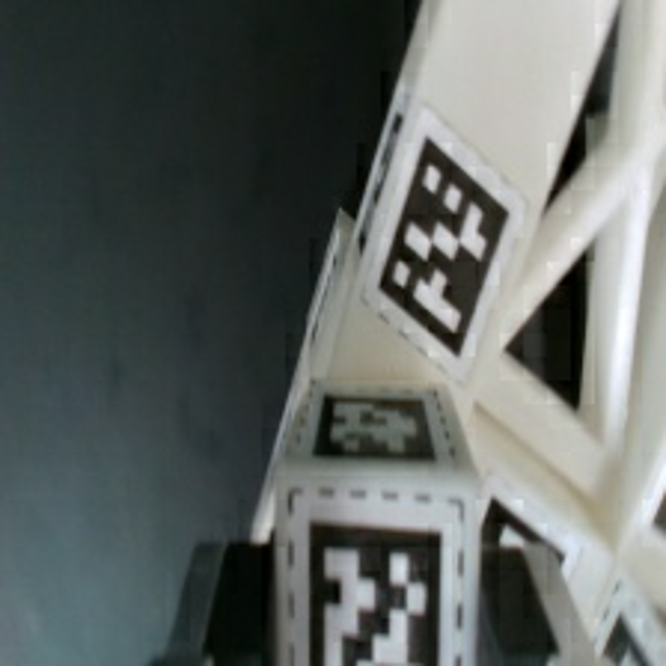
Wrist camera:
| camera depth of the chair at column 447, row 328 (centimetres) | 10.3 |
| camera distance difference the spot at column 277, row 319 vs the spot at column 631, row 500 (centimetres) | 9.4 |
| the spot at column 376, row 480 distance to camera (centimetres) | 7.0 |
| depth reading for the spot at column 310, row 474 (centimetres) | 7.0 |
